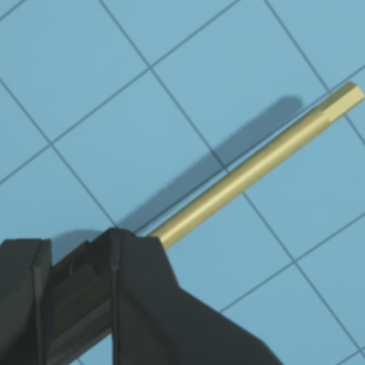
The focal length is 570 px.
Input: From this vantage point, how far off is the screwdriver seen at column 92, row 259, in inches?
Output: 5.4in
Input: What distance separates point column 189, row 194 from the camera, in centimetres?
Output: 15.5cm
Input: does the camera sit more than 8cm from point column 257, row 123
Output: yes
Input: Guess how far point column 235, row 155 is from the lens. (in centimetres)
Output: 15.3cm
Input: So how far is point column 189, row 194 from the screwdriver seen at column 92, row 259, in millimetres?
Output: 33mm
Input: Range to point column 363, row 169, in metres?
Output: 0.157m
